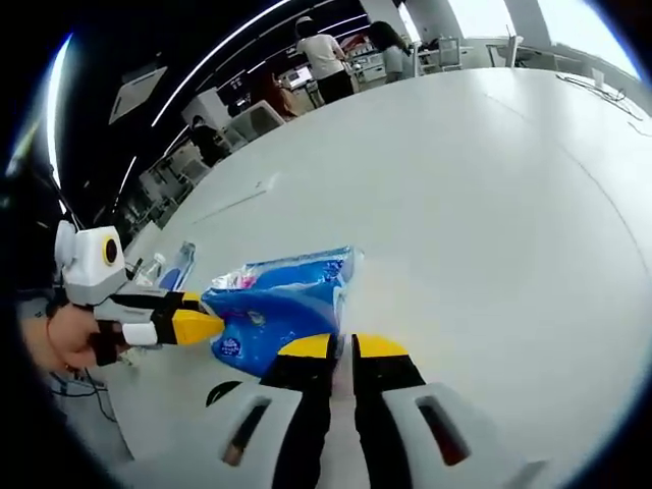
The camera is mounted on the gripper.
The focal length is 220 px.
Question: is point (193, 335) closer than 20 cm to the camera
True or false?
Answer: True.

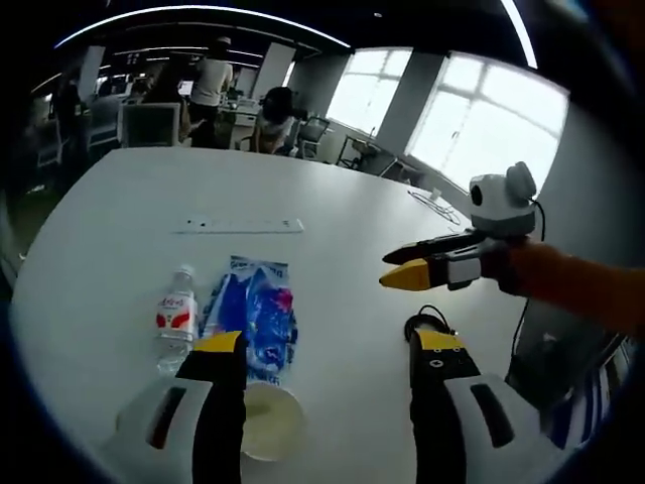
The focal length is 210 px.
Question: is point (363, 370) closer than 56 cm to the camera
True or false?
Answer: True.

